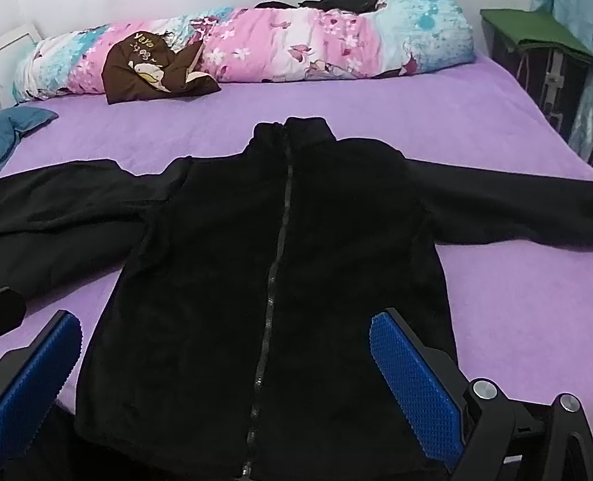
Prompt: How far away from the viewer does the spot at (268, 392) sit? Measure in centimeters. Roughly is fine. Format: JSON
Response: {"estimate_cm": 43}

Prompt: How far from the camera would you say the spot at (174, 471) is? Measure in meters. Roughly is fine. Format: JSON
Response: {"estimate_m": 0.38}

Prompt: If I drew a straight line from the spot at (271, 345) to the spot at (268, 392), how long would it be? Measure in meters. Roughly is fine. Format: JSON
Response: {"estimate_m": 0.07}

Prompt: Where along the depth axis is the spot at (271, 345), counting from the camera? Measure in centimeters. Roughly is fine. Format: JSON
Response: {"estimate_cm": 47}

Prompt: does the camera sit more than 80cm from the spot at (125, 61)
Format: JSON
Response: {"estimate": true}

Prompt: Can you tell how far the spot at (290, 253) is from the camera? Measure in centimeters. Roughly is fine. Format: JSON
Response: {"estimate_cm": 56}

